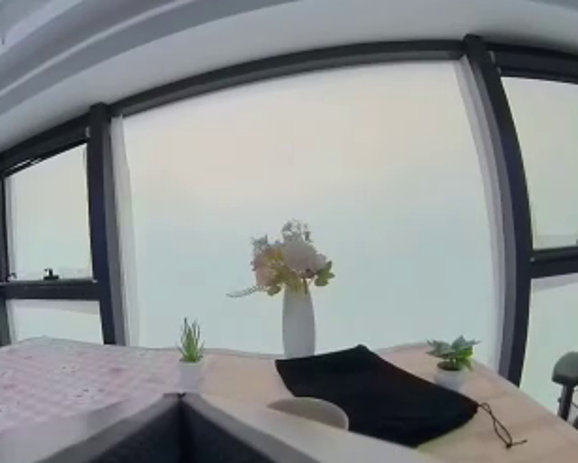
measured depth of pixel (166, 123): 118.8 cm
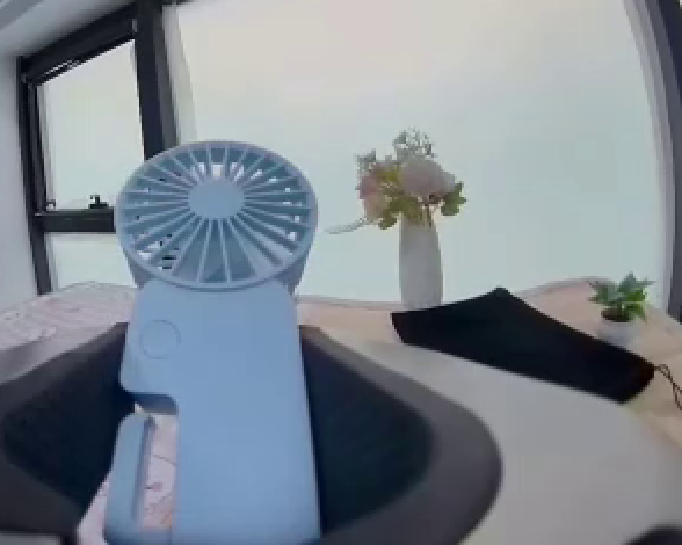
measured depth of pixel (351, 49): 96.2 cm
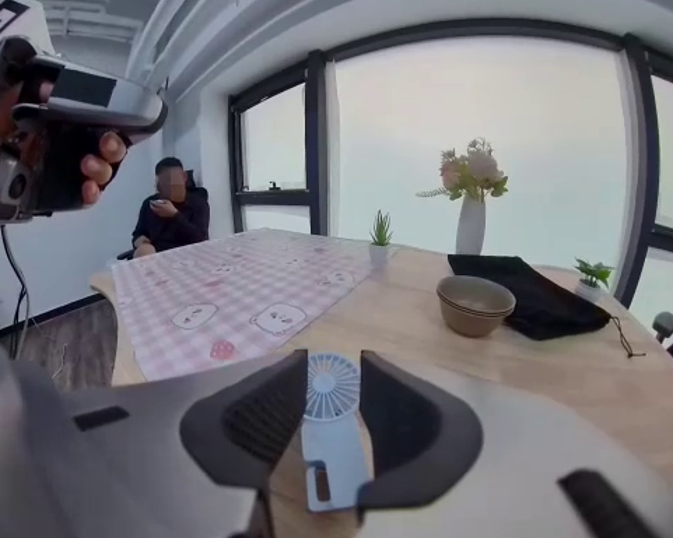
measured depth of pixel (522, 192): 72.1 cm
